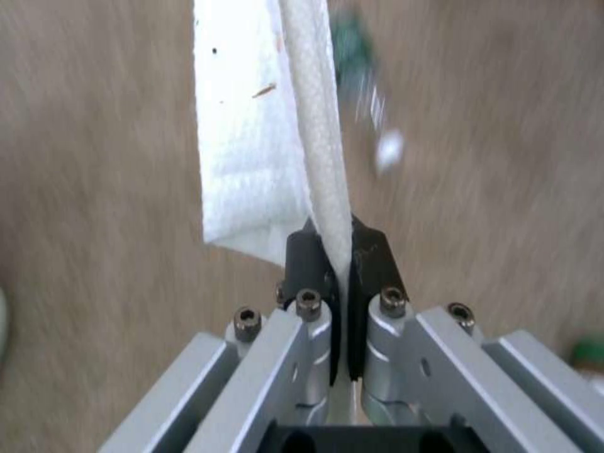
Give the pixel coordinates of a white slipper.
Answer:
[252, 156]

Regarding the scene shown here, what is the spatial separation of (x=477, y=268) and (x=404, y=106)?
0.19m

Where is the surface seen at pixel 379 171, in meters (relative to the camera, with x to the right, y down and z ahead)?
(0.100, -0.054, 0.397)

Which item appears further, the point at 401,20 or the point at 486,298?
the point at 401,20

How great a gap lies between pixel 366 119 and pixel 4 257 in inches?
16.26

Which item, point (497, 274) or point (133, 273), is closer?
point (133, 273)

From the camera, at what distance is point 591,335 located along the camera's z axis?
0.38 meters

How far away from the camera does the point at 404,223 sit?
1.254 feet

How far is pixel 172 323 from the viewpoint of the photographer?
0.32 m

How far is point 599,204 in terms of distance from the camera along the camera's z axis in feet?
1.41

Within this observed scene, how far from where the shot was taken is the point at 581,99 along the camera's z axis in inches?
18.66

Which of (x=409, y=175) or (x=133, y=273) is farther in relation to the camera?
(x=409, y=175)

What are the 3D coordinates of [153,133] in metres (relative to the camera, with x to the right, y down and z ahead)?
(-0.180, -0.085, 0.370)

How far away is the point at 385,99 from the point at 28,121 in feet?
1.45

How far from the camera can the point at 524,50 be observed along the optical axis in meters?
0.49

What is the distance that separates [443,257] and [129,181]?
381 millimetres

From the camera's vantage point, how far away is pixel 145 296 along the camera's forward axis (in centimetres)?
32.0

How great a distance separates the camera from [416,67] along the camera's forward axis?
0.45 meters
